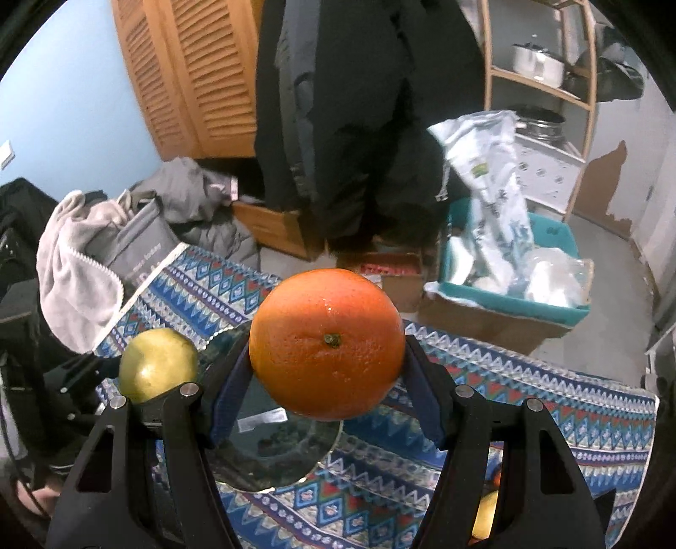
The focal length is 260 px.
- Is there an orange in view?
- Yes
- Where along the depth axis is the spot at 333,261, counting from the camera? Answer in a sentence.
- The camera is 963 mm from the spot at 333,261.
